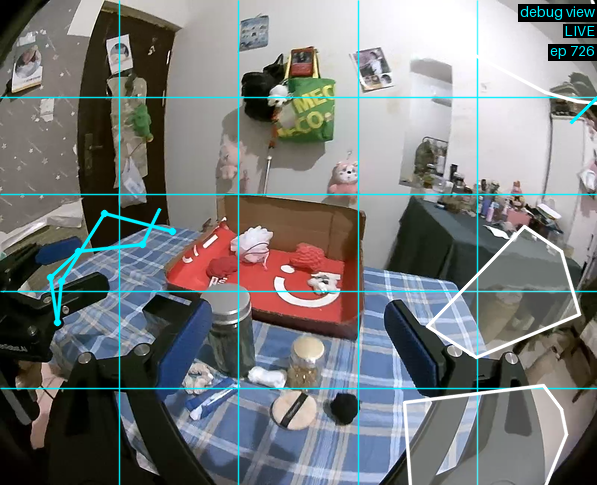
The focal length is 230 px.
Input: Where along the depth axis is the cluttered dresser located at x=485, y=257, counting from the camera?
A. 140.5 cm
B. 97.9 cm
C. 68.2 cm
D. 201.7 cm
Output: C.
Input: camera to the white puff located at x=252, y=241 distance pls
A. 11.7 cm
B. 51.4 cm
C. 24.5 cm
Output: B.
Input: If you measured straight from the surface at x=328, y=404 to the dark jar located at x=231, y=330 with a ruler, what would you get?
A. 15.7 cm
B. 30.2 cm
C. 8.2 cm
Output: A.
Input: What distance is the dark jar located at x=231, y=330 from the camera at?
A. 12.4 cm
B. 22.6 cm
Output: B.
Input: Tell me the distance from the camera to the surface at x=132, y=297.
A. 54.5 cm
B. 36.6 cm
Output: B.
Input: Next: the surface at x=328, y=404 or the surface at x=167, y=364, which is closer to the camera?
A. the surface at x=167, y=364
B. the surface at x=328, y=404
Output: A.
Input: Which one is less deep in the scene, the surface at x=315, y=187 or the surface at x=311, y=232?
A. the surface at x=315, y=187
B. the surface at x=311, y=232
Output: B.
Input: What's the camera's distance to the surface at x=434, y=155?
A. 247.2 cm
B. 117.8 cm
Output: B.
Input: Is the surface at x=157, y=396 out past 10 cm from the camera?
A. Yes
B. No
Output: B.
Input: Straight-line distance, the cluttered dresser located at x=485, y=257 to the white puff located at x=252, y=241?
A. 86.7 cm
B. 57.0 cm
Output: A.
